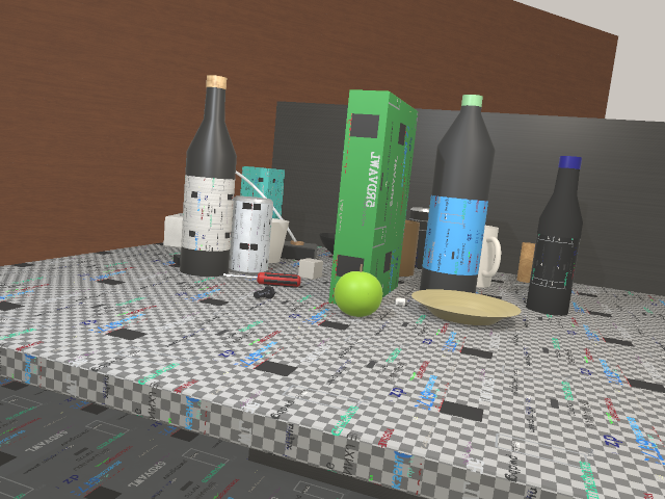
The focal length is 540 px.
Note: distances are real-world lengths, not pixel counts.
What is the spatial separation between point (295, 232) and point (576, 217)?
909 millimetres

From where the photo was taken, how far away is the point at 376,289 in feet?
2.155

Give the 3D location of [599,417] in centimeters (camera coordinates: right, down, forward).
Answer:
(21.7, 13.7, 44.0)

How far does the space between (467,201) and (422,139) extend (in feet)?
2.131

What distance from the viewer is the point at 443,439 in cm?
37.6

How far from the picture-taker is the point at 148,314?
597 mm

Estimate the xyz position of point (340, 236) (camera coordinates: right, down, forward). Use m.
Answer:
(0.010, -0.017, 0.715)

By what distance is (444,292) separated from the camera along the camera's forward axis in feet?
2.600

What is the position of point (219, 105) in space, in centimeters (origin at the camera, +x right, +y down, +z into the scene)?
(-17.0, -21.7, 80.8)

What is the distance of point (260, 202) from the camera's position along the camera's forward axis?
850 mm

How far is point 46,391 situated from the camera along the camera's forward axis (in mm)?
2025

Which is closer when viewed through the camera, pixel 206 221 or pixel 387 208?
pixel 387 208

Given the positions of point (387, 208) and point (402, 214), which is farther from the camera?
point (402, 214)

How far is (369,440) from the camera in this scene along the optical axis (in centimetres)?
36.4

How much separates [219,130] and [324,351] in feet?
1.393

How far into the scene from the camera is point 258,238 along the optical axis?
858mm

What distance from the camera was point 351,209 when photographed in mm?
706

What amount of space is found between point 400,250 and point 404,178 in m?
0.118

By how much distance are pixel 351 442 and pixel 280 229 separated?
64.3cm

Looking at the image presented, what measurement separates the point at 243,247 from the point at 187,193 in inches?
4.78
